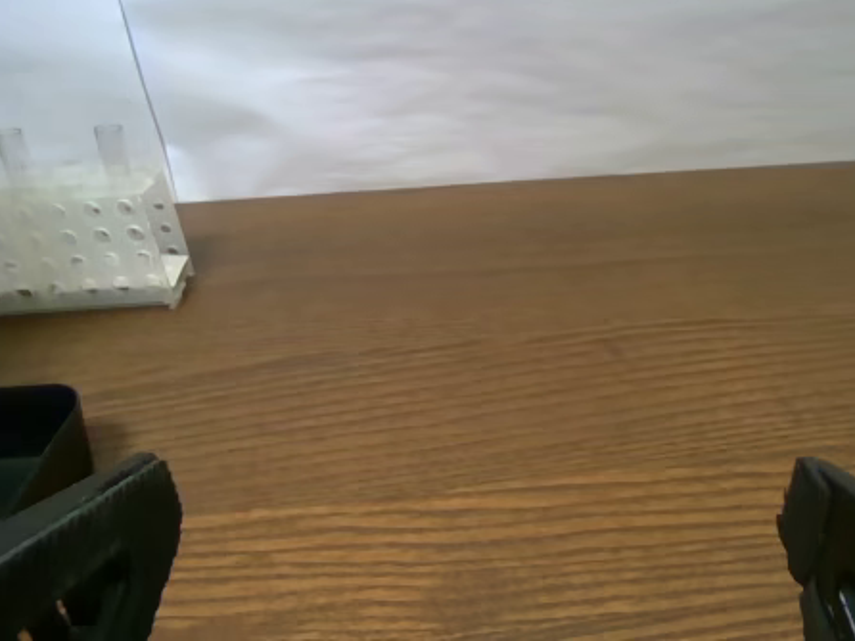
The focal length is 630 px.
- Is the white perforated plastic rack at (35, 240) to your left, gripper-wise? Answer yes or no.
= Yes
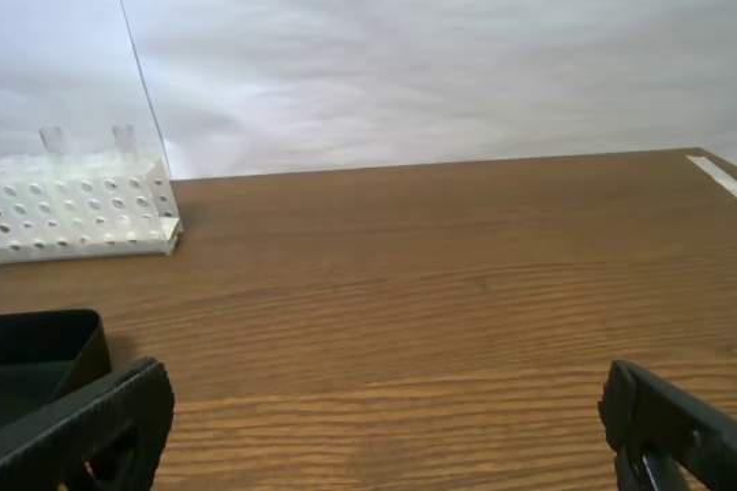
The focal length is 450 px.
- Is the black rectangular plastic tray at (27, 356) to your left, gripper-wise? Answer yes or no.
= Yes
